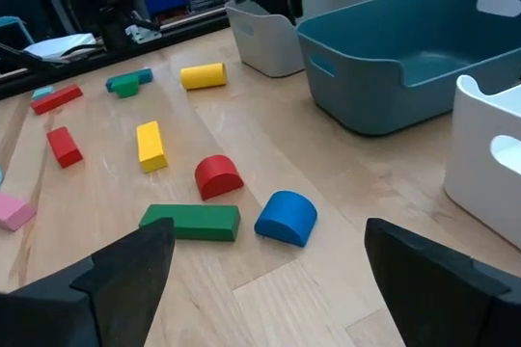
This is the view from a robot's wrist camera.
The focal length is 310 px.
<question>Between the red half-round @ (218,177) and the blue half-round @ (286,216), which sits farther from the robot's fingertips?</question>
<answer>The red half-round</answer>
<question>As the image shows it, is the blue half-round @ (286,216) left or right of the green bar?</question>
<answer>Right</answer>
